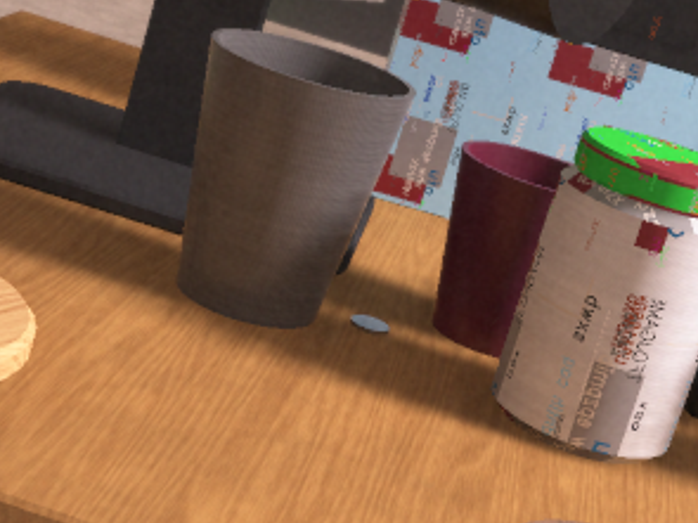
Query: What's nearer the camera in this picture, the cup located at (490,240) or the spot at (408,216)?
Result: The cup located at (490,240).
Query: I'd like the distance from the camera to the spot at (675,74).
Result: Roughly 99.6 cm.
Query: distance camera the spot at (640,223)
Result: Roughly 68.9 cm.
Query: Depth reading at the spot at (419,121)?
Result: Roughly 100.7 cm.
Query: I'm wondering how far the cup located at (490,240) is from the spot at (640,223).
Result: Roughly 11.4 cm.
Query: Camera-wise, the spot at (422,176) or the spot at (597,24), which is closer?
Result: The spot at (597,24).
